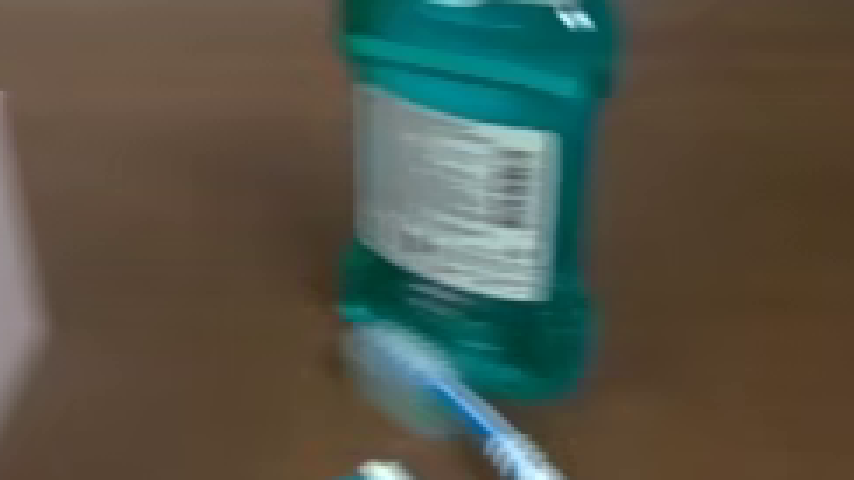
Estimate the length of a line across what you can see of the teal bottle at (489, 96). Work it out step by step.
Real size ≈ 6.9 cm
Opposite edges: (355, 96), (607, 96)
Apparent size = 607 - 355 = 252 px
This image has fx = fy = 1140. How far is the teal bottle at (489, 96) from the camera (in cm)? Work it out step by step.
Depth = focal length × real size / apparent size = 1140 × 6.9 / 252 = 31.2 cm
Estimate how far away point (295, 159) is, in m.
0.475
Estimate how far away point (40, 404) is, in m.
0.355
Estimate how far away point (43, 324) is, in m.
0.388
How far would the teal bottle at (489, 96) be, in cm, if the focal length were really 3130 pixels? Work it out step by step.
Depth = focal length × real size / apparent size = 3130 × 6.9 / 252 = 85.7 cm
